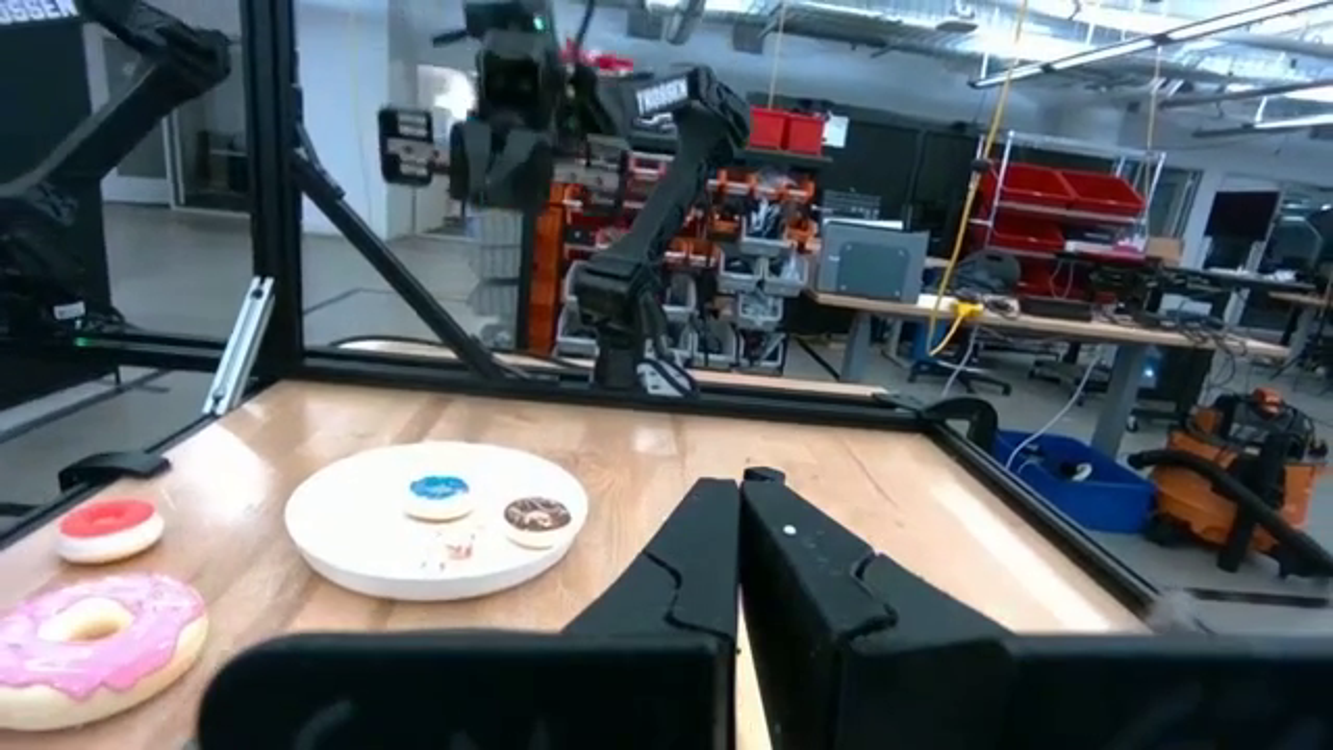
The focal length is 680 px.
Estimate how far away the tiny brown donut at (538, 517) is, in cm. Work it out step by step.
True span ~ 4.1 cm
Opposite edges: (505, 517), (565, 527)
Span in the image = sqrt((565 - 505)**2 + (527 - 517)**2) = 61 px
Distance = focal length * true span / span in the image = 680 * 4.1 / 61 = 45.7 cm
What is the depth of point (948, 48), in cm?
477.6
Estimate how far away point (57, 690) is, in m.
0.273
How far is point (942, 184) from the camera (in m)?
4.310
